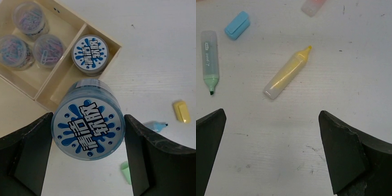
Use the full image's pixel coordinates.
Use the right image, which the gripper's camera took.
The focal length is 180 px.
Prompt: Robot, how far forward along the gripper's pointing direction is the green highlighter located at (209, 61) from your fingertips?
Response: 13.3 centimeters along the approach axis.

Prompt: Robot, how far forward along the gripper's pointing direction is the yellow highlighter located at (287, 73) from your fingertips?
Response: 11.5 centimeters along the approach axis.

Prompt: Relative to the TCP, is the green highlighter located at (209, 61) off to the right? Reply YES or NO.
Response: NO

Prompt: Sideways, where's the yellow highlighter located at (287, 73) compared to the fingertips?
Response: Approximately 1.8 centimeters right.

